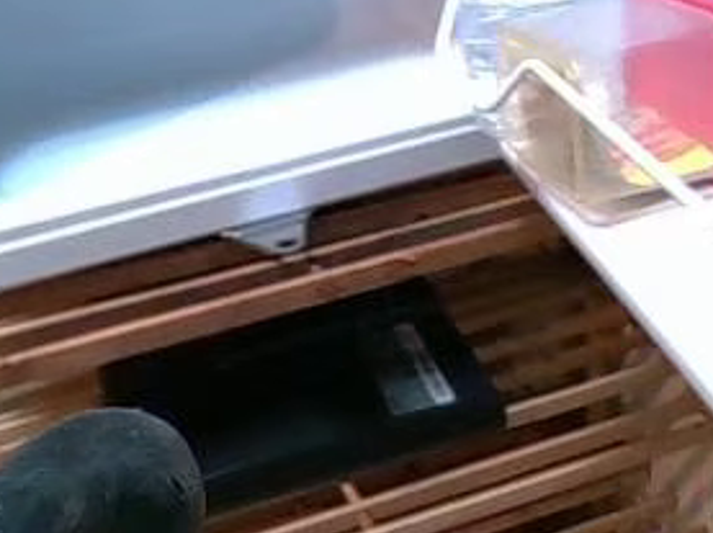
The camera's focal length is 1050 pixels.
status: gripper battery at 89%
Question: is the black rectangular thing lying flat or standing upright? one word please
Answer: flat

Question: Is the gap between the camera and the spot at pixel x=63, y=253 smaller than 900 mm? Reply YES or NO.
Answer: YES

Question: what is distance of the spot at pixel x=307, y=248 to the camera
Report lengths in mm.
Answer: approx. 554 mm

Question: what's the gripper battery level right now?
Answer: 89%

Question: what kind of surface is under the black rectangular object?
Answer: brown slats

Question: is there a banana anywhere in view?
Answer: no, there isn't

Question: The spot at pixel x=266, y=196 is further than the point located at x=634, y=101 by how much (mm)?
Answer: approx. 168 mm

